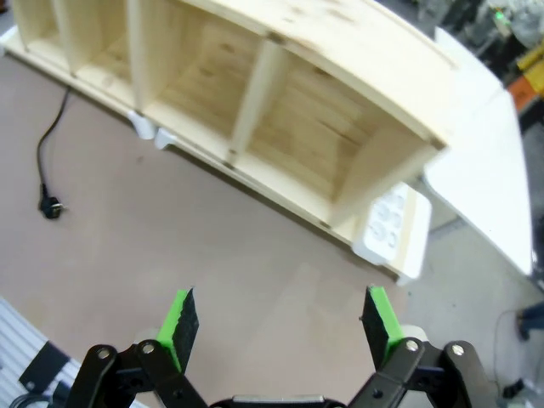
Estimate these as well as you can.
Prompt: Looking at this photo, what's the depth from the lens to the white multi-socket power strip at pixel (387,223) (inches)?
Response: 20.8 in

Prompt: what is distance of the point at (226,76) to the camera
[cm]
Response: 55.7 cm

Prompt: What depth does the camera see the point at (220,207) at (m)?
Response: 0.538 m

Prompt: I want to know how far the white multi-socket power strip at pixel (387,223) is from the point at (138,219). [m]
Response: 0.435 m

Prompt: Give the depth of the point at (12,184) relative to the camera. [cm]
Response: 42.5 cm

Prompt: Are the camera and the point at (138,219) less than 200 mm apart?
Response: no

